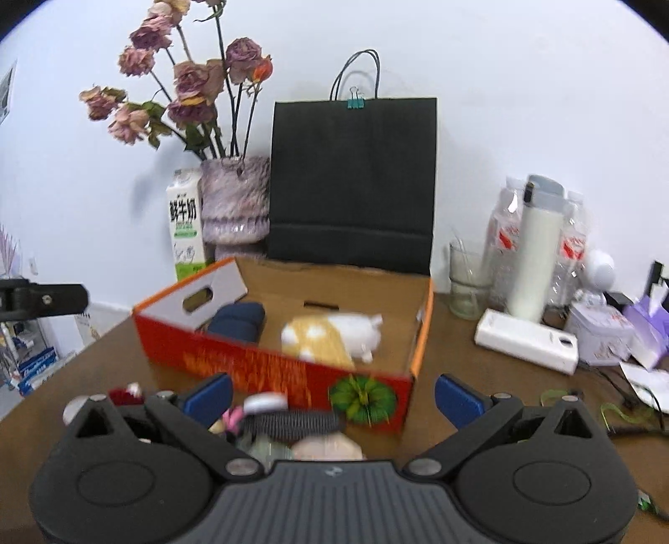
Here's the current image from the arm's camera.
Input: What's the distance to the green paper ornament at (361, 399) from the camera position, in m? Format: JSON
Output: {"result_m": 0.25}
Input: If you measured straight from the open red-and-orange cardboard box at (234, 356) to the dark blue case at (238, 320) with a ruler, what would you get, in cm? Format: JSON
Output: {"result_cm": 12}
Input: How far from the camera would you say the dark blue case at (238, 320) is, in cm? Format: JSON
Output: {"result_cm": 39}
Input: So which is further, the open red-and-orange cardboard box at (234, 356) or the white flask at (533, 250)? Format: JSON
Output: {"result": "white flask"}
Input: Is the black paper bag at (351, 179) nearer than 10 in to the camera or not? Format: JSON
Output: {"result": false}
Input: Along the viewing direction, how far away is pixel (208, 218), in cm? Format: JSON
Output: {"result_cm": 49}
